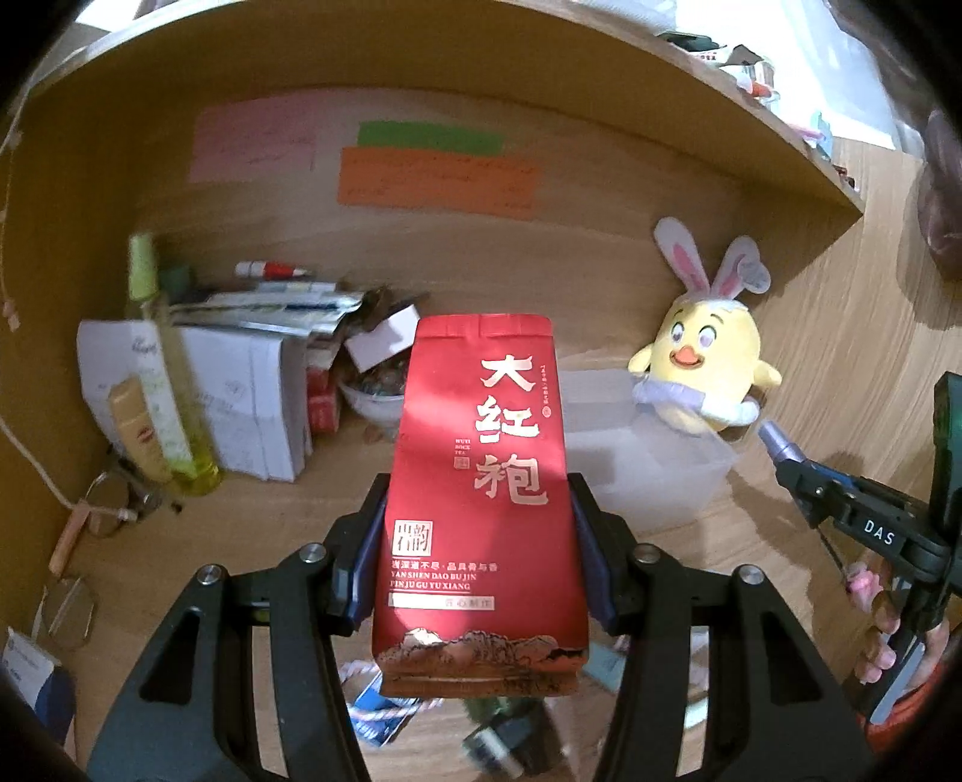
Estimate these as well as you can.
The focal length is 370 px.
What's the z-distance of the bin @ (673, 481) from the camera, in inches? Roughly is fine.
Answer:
I'd say 10 inches.
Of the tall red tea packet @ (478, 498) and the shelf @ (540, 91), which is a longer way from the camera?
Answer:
The shelf lies farther out.
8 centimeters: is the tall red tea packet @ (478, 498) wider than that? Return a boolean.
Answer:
false
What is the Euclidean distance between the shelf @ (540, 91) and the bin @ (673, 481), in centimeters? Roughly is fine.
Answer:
Just about 35 centimeters.
